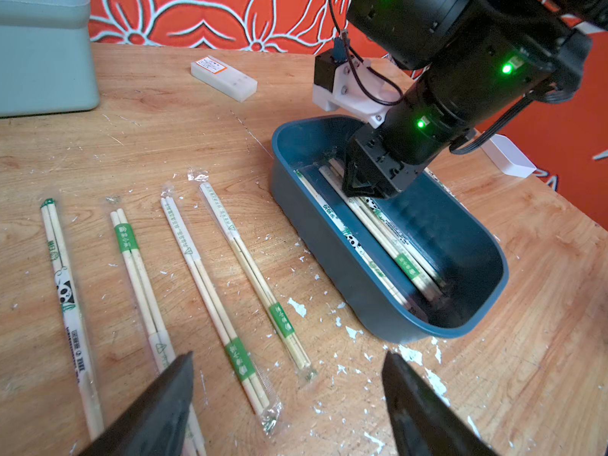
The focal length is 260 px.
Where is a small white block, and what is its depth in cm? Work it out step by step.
Location: (219, 75)
Opposite edges: (195, 62), (252, 93)
Size in pixels = sqrt((252 - 195)^2 + (93 - 62)^2) = 65 px
Real size ≈ 10.3 cm
Depth = focal length * real size / size in pixels = 260 * 10.3 / 65 = 41.2 cm
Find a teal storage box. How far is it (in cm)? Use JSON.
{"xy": [4, 54], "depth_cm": 22.6}
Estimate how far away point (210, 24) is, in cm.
47.6
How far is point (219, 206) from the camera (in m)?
0.267
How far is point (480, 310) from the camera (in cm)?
19.8
